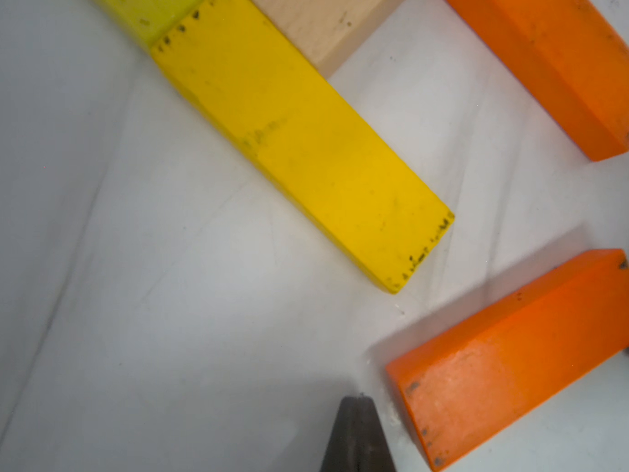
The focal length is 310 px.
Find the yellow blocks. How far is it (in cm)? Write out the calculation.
Pixel: (302, 157)
Edges: (229, 140), (309, 63)
Size in pixels = sqrt((309 - 229)**2 + (140 - 63)**2) = 111 px
Real size ~ 3.0 cm
Distance from the camera = focal length * real size / size in pixels = 310 * 3.0 / 111 = 8.4 cm
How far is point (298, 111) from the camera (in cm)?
8.4
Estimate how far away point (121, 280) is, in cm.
8.7
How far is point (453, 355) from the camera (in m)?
0.090
